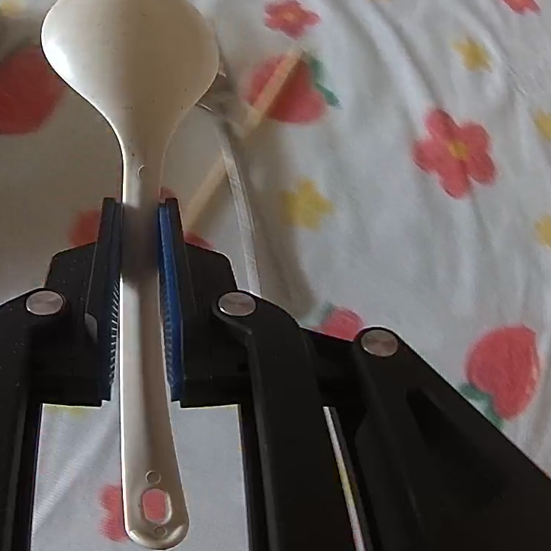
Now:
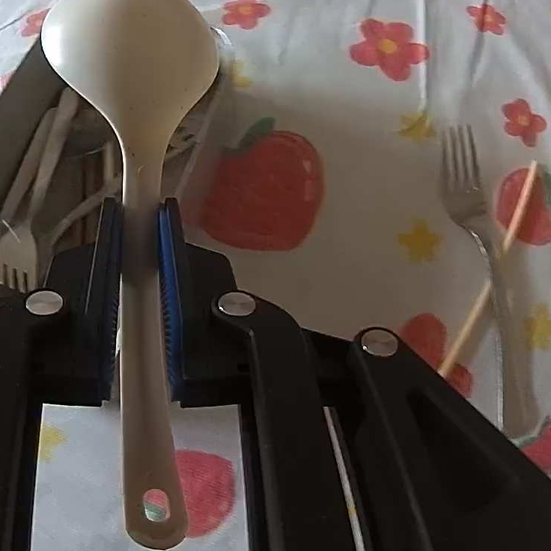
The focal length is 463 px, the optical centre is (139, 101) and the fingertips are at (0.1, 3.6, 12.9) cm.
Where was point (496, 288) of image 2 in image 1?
[237, 162]
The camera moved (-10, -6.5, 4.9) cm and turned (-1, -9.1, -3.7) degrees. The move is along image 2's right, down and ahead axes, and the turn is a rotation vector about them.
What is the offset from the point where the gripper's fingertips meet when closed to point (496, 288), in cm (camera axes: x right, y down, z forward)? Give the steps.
In image 1: (237, 162)
Lens distortion: too large to triangulate
Depth by eye ≈ 17.1 cm
Right of the camera ≈ 18.6 cm
Down from the camera ≈ 9.7 cm
From the fingertips = (right, down, depth) − fingertips = (18.6, 9.7, 17.1) − (0.1, 3.6, 12.9) = (18.5, 6.1, 4.2) cm
Between the fingers? no
